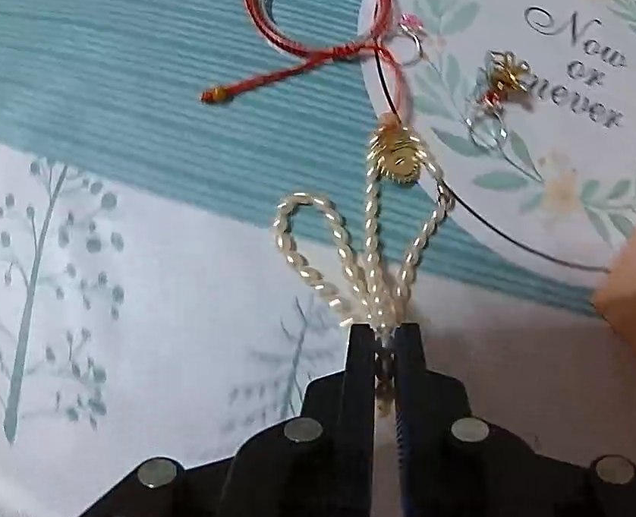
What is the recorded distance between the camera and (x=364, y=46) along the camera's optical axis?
0.561 feet

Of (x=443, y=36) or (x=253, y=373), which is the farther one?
(x=443, y=36)

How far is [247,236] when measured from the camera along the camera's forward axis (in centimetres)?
15.8

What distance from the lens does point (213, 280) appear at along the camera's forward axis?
15.5 cm

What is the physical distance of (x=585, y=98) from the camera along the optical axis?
0.176 meters

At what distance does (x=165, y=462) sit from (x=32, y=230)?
12.3 centimetres

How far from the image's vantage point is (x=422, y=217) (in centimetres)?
16.3

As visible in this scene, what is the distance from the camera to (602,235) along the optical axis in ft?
0.544

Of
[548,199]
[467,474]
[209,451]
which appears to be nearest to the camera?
[467,474]

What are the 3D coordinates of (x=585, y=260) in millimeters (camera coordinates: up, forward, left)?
(-2, 164, -105)

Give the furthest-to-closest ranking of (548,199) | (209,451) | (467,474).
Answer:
1. (548,199)
2. (209,451)
3. (467,474)

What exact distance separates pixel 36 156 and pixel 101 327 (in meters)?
0.073

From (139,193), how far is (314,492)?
0.123 metres

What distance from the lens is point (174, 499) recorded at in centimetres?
6.7

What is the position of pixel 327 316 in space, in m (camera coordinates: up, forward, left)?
(-0.019, 0.155, -0.003)

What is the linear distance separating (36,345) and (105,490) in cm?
5.7

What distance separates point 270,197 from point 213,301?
0.041 meters

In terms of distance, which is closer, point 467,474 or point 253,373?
point 467,474

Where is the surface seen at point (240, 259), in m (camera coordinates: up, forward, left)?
(0.000, 0.157, 0.026)

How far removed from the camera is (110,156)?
0.525 feet

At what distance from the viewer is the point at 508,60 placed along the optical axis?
161mm

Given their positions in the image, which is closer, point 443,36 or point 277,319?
point 277,319

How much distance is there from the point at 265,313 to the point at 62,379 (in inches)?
3.12
